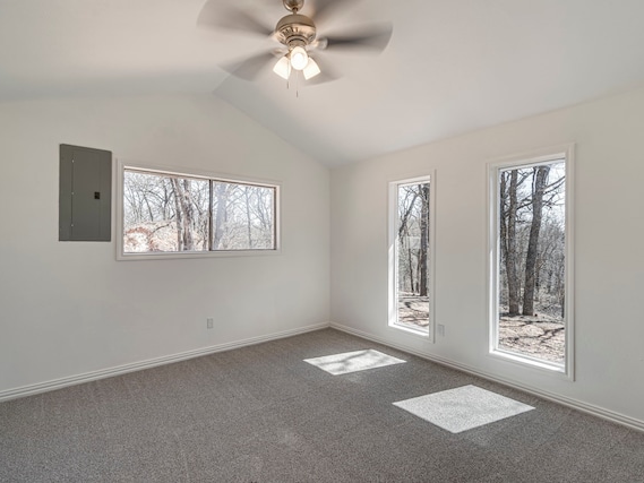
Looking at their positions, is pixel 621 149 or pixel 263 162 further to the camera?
pixel 263 162

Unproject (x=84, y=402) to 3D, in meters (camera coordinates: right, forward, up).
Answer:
(-1.94, 2.79, -1.31)

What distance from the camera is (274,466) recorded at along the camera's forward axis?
2.01 metres

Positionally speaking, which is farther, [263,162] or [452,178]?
[263,162]

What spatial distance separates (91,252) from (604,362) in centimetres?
442

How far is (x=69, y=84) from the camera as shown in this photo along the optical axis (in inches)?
109

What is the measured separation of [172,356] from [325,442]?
219 cm

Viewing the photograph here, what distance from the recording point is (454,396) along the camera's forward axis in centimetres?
288

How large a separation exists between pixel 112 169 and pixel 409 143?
3.08 m

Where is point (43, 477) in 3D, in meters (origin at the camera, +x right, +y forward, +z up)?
(-1.56, 1.92, -1.32)

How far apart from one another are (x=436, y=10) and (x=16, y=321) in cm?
399

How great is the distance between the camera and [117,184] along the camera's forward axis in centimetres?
334

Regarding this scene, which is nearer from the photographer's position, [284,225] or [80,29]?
[80,29]

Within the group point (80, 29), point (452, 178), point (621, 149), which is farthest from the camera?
point (452, 178)

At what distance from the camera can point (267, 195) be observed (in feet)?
15.0

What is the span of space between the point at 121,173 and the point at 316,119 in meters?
2.11

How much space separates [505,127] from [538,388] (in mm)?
2304

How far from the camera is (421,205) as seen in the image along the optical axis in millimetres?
4017

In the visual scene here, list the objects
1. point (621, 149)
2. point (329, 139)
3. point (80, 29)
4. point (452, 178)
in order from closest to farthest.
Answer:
point (80, 29) < point (621, 149) < point (452, 178) < point (329, 139)

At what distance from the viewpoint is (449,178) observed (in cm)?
356

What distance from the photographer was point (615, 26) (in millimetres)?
2007

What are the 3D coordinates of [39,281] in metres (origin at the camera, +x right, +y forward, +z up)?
(-2.46, 2.97, -0.34)

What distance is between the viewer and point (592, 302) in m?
2.63
